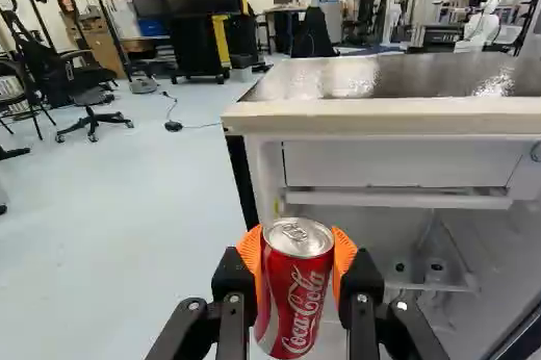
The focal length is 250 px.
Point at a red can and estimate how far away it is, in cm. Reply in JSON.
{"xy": [298, 246], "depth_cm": 17.4}
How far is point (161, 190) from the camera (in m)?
1.578
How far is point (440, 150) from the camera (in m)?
0.338
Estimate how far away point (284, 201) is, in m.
0.414
